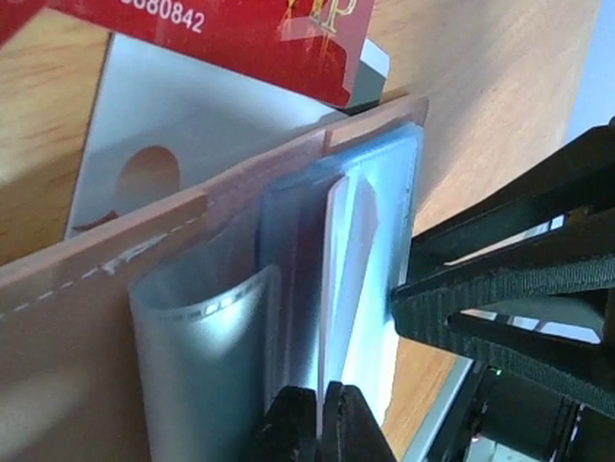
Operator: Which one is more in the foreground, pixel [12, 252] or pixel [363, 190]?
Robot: Going with pixel [12, 252].
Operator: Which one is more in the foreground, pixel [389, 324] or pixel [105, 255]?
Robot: Going with pixel [105, 255].
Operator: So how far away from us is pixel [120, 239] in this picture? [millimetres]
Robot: 80 mm or so.
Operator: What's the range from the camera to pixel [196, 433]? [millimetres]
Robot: About 89 mm from the camera.
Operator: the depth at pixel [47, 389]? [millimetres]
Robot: I'd say 78 mm.
